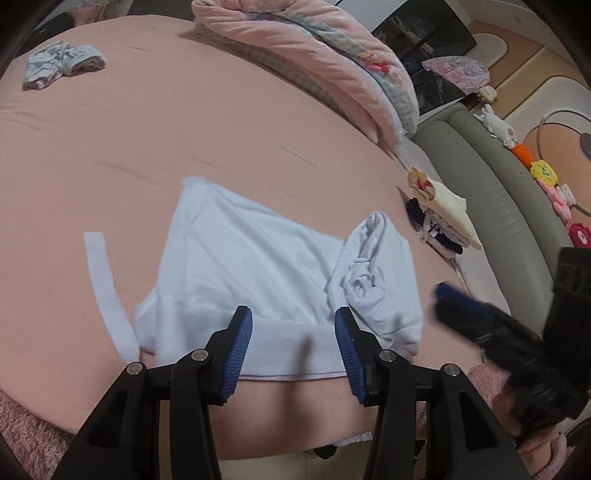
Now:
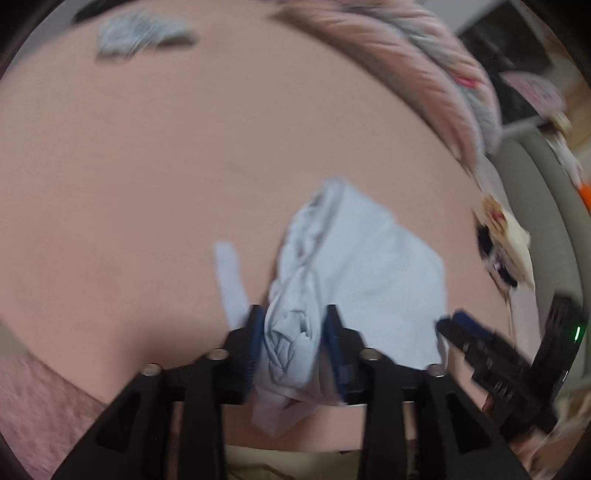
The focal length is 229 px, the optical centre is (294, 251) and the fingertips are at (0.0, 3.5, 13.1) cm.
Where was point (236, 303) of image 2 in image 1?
[105, 288]
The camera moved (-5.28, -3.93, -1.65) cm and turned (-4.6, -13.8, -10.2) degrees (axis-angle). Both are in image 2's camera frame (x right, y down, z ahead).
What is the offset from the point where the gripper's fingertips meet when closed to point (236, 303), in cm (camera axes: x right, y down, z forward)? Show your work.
Match in image 1: (105, 288)
Lens distortion: large, but it has little effect on this depth
Without the rotation = (105, 288) rotated by (4.6, 13.8, 10.2) degrees = (183, 241)
Parallax in y = 241 - 303 = -62 px
Pixels from centre = 241 - 251 = -10 px
Depth = (focal length * move down - pixels from centre * move ahead) / parallax = (229 * (-3.93) - (-10) * (-1.65)) / (-62) = (-899.97 - 16.5) / (-62) = -916.47 / (-62) = 14.8 cm
Right of the camera = (x - centre x) * depth / focal length = (236 - 294) * 14.8 / 229 = -3.7 cm
Down from the camera = (y - centre y) * depth / focal length = (303 - 251) * 14.8 / 229 = 3.4 cm
Offset = (right, down, depth) - fingertips = (-3.7, 3.4, 14.8) - (0.0, 3.5, 13.1) = (-3.7, -0.1, 1.7) cm
Would the fingertips close on that exact spot? no
